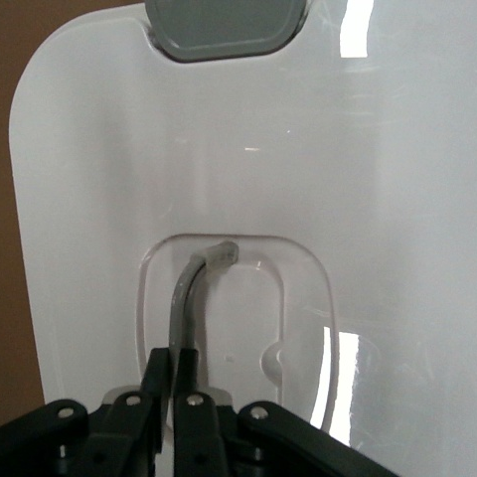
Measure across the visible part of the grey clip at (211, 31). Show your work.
Real span ≈ 8.8 cm
Opposite edges: (149, 31), (298, 31)
Apparent span = 298 - 149 = 149 px
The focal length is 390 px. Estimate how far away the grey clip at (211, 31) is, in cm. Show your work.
Depth = focal length × real span / apparent span = 390 × 8.8 / 149 = 23.0 cm
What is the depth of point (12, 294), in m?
0.46
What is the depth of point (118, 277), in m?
0.27
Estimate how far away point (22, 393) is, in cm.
47.7
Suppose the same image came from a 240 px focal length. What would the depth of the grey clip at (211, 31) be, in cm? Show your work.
Depth = focal length × real span / apparent span = 240 × 8.8 / 149 = 14.2 cm
